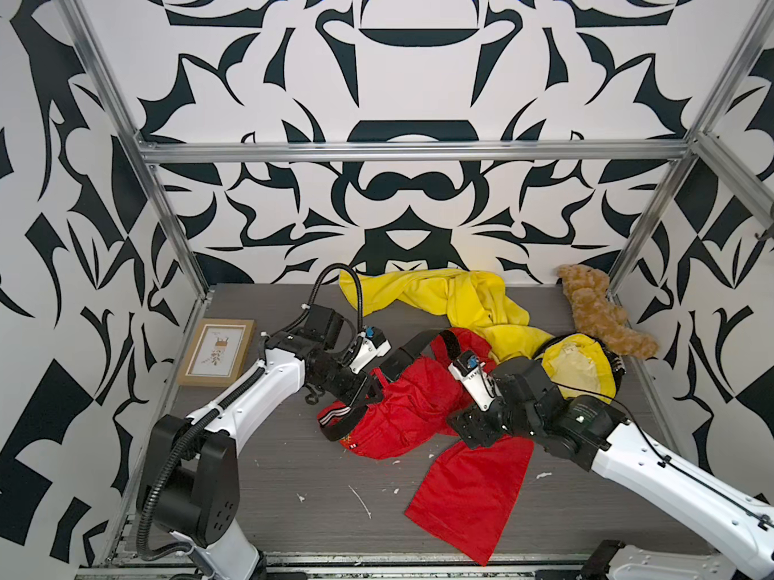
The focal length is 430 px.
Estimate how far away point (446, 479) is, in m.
0.876
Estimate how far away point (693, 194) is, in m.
0.994
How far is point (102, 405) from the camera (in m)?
0.854
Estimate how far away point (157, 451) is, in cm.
46.3
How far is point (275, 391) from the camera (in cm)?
56.8
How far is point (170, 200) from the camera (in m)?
1.042
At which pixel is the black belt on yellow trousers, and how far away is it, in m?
(619, 372), 1.020 m
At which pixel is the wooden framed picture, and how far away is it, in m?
(217, 353), 1.066 m
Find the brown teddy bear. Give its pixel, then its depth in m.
(595, 312), 1.069 m
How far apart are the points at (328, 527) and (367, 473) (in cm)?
12.7
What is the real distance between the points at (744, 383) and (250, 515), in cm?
97.5
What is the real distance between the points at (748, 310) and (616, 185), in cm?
40.5
